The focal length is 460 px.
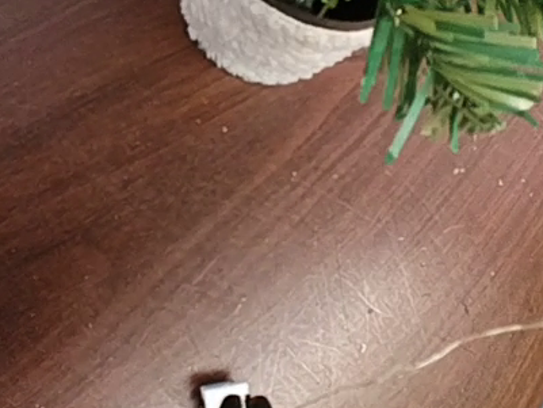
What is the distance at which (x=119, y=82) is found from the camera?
19.1cm

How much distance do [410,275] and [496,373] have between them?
0.098 m

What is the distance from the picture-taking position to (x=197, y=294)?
0.623ft

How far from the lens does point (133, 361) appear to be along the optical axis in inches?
6.88

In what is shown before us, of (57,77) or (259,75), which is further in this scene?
(259,75)

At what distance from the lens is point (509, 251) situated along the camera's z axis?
273 mm

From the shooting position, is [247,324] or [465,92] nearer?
[465,92]

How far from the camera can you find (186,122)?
0.201 meters

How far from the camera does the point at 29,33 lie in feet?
0.581

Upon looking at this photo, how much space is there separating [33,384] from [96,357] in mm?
29

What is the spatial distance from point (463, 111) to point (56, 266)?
0.512 feet

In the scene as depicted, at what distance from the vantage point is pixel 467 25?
0.082m

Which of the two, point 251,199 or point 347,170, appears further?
point 347,170

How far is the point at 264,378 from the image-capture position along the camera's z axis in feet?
0.642

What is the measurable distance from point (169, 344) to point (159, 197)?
2.48 inches

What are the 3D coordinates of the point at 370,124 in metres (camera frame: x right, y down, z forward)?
(0.054, -0.043, 0.242)

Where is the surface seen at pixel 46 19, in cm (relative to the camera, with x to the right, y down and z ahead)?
(-10.4, -8.5, 18.1)

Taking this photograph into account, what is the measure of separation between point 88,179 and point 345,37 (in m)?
0.119

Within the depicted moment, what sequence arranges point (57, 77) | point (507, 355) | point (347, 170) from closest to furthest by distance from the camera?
point (57, 77) < point (347, 170) < point (507, 355)

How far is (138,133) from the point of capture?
0.191 metres

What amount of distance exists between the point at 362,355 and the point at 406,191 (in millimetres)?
91

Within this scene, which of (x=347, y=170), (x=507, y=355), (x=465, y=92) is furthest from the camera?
(x=507, y=355)

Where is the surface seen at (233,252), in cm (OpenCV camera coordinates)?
(-1.7, 2.1, 20.0)
